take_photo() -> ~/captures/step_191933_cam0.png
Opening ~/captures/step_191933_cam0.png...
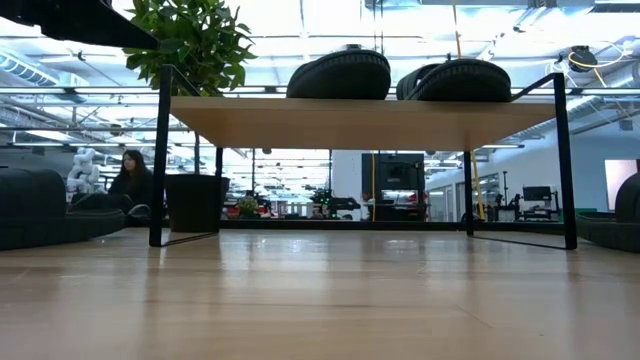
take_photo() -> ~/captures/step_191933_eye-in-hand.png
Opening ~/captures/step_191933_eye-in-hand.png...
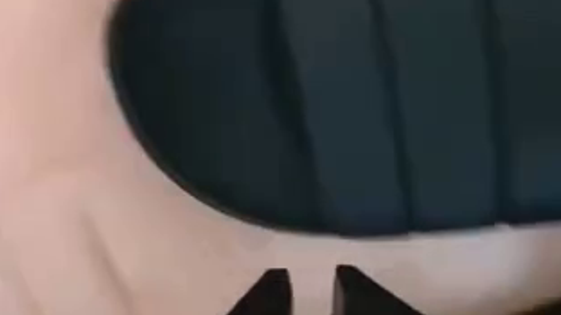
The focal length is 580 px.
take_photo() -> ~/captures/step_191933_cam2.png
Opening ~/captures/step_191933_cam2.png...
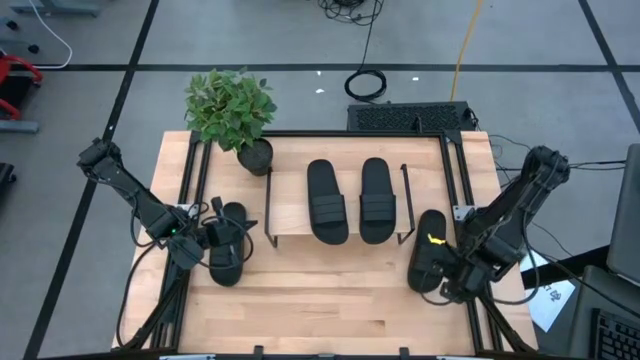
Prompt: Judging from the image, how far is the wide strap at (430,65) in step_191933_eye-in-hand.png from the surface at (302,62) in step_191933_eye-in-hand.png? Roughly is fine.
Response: I'd say 0.04 metres.

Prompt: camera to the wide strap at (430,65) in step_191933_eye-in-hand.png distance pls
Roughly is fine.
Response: 0.17 metres or so.

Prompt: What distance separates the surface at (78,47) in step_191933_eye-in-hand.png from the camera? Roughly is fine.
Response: Around 0.21 metres.

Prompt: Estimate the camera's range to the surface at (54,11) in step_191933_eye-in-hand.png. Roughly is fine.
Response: 0.21 metres or so.

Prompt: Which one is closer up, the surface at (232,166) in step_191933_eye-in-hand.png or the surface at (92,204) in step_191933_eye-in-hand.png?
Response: Looks like the surface at (232,166) in step_191933_eye-in-hand.png.

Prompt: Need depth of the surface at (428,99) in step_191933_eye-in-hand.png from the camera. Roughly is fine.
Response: Its depth is about 0.17 metres.

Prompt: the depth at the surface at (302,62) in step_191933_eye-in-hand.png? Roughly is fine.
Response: Estimated at 0.18 metres.

